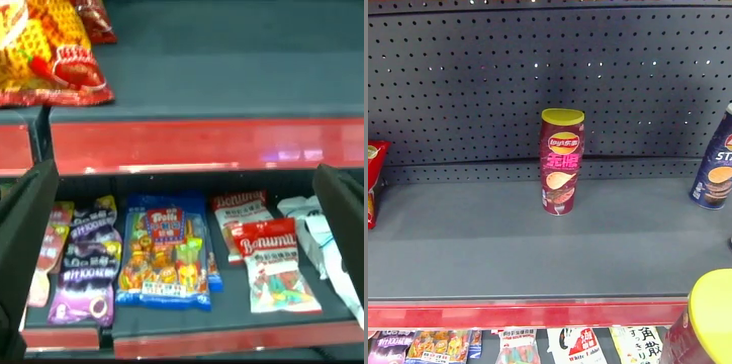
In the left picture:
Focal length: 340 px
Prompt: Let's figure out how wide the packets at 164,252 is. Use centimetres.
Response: 13.4

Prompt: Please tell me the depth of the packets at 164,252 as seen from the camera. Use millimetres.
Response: 526

